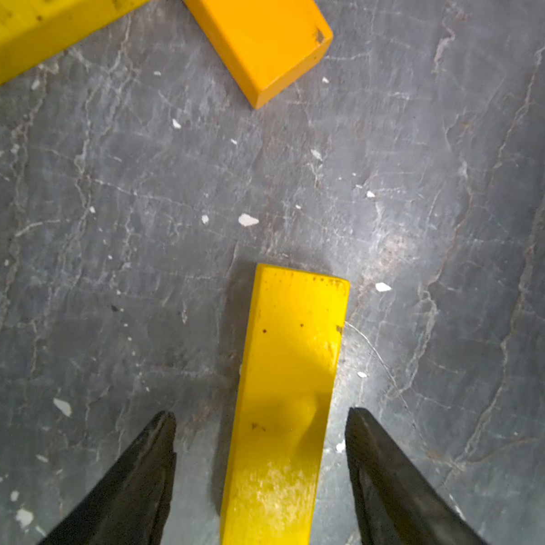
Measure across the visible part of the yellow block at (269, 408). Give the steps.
Actual size ≈ 2.9 cm
Edge pixels: (236, 403), (327, 417)
Size in the image = √((327 - 236)² + (417 - 403)²) = 92 px
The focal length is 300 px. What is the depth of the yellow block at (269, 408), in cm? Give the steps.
Depth = focal length · actual size / size in the image = 300 · 2.9 / 92 = 9.5 cm
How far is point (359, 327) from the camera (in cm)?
11.1
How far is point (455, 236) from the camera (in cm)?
11.5
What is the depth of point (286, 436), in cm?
9.4
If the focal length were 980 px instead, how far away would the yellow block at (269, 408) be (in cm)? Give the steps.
Depth = focal length · actual size / size in the image = 980 · 2.9 / 92 = 30.9 cm
